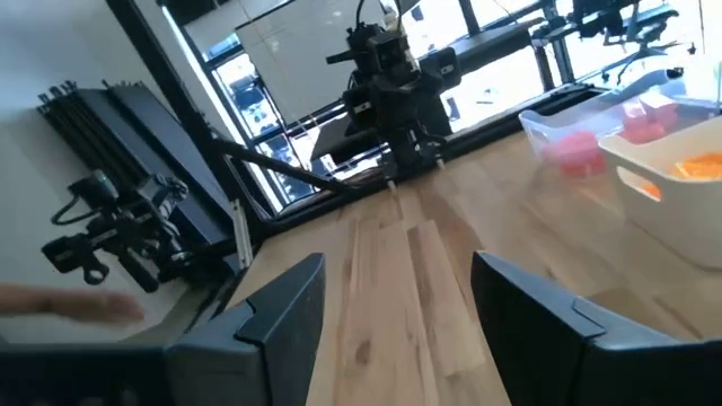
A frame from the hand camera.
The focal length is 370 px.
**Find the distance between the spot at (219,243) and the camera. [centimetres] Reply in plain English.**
The distance between the lens and the spot at (219,243) is 85.9 centimetres.

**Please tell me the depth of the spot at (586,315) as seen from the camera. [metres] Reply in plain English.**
The z-distance from the camera to the spot at (586,315) is 0.067 metres.

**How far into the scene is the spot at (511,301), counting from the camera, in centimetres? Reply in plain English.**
The spot at (511,301) is at a depth of 8.1 centimetres.

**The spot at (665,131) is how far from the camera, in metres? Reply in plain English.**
The spot at (665,131) sits 0.435 metres from the camera.

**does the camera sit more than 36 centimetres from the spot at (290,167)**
yes

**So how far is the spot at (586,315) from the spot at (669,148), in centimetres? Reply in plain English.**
The straight-line distance between the spot at (586,315) and the spot at (669,148) is 39.9 centimetres.

